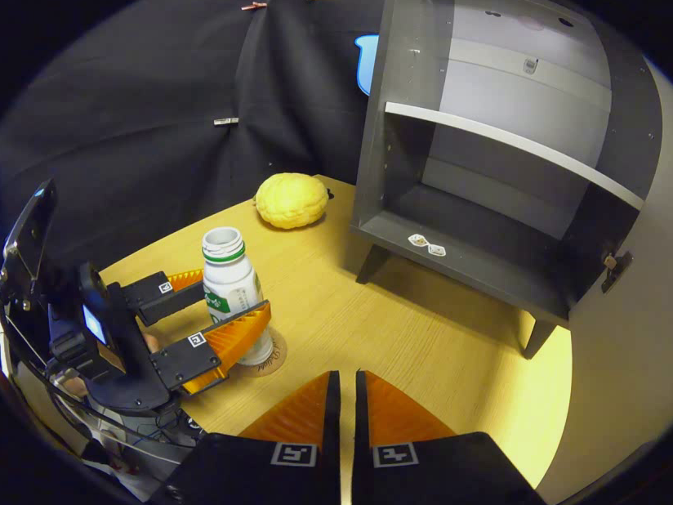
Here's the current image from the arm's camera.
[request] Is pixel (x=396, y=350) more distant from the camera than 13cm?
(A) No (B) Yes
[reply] B
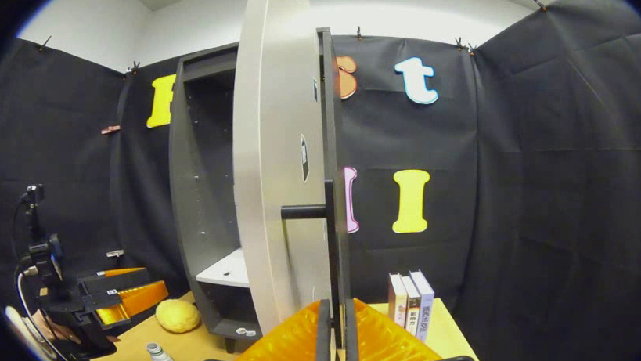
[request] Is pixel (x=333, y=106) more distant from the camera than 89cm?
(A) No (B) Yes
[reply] A
